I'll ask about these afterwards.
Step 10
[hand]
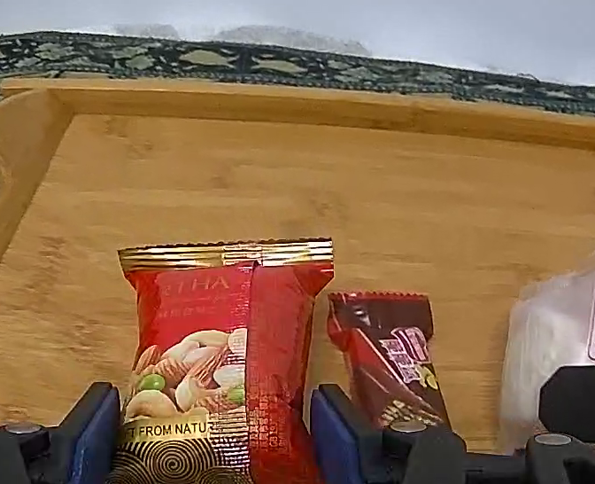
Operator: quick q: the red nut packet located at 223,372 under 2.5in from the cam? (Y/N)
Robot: N.
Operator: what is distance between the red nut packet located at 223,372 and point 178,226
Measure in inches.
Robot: 5in.
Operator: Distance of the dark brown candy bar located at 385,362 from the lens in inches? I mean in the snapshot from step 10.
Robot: 8in.
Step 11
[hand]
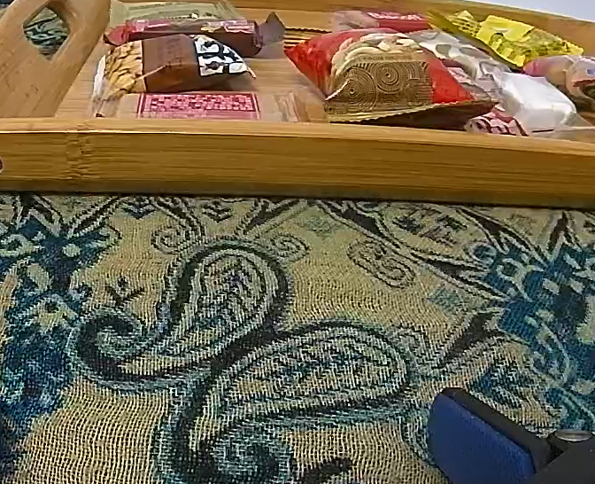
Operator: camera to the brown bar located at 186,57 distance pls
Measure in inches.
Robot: 11in.
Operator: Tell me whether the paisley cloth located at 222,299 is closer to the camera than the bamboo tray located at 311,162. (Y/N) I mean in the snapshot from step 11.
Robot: Y.
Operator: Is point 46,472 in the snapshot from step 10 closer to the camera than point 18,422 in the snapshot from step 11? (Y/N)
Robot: Y.
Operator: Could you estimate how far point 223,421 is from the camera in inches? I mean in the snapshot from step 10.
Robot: 5in.
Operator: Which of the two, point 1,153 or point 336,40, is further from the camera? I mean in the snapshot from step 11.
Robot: Point 336,40.
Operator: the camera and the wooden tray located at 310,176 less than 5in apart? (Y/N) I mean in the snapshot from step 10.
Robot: N.
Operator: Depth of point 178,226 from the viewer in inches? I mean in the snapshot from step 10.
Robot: 11in.
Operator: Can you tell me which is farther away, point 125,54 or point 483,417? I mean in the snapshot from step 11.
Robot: Point 125,54.
